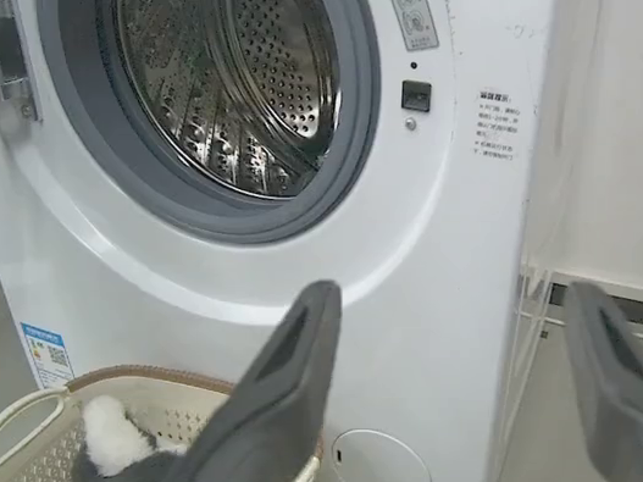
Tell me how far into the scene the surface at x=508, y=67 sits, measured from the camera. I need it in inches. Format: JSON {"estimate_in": 15.4}
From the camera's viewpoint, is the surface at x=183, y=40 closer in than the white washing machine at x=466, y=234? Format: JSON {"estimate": false}
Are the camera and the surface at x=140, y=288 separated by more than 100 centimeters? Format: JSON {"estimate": false}
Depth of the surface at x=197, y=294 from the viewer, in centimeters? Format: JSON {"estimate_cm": 65.4}
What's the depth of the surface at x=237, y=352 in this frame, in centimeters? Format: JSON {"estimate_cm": 63.9}
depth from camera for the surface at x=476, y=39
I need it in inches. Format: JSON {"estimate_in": 15.5}
